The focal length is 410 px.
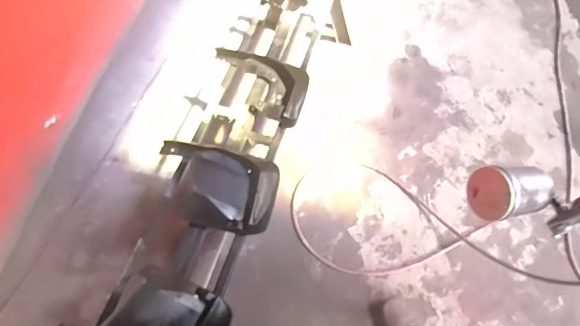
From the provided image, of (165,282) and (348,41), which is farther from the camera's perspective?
(348,41)

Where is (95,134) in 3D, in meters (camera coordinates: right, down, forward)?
(-0.754, -0.109, 1.580)

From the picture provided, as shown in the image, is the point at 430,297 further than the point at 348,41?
No

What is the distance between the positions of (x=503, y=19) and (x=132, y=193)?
1.792 metres

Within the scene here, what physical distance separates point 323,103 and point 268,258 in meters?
0.656

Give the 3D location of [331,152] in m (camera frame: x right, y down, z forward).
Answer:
(0.160, -0.041, 1.565)

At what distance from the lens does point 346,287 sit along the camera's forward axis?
1.348 meters

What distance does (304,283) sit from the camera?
1345mm

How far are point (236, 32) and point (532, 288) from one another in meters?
1.515

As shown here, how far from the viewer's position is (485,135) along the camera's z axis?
1594mm

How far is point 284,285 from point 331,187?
1.308ft

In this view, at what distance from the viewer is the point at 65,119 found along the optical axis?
1.533m

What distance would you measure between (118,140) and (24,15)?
0.533 metres

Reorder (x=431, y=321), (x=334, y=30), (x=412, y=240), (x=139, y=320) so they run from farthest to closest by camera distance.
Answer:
1. (x=334, y=30)
2. (x=412, y=240)
3. (x=431, y=321)
4. (x=139, y=320)

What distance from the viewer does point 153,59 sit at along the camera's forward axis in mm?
1771

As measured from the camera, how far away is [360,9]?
5.959ft

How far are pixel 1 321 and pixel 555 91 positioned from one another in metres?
2.165

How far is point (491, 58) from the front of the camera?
1.779m

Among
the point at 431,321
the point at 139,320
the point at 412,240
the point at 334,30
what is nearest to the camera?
the point at 139,320

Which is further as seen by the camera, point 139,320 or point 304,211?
point 304,211

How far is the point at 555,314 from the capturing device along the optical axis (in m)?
1.284

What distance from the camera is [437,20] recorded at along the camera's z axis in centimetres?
185.7

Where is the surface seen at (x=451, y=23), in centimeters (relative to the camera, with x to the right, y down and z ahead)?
(74.1, -63.9, 186.7)
